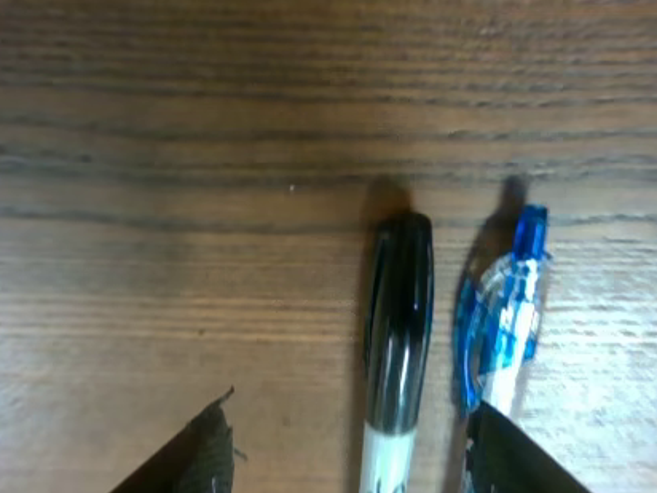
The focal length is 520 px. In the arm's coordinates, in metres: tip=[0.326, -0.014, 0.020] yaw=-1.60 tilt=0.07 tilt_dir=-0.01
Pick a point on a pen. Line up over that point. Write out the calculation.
Pen: pixel (399, 318)
Going straight down, the gripper lands at: (354, 344)
Gap right in the picture ≈ 0.010 m
Gap up in the picture ≈ 0.013 m
Picture right, in the arm's axes = (cos(yaw), sin(yaw)) = (cos(-1.60), sin(-1.60)) = (-0.029, -1.000)
Picture up, in the arm's axes = (-sin(yaw), cos(yaw)) = (1.000, -0.029)
Move = gap right × picture right + gap up × picture up = 0.010 × (-0.029, -1.000) + 0.013 × (1.000, -0.029) = (0.013, -0.010) m
Target = tip + move = (0.326, -0.014) + (0.013, -0.010) = (0.339, -0.024) m
Length of the move = √(0.013² + (-0.010)²) = 0.016 m
Lined up to begin with (within 0.02 m)? 0.016 < 0.02, so yes
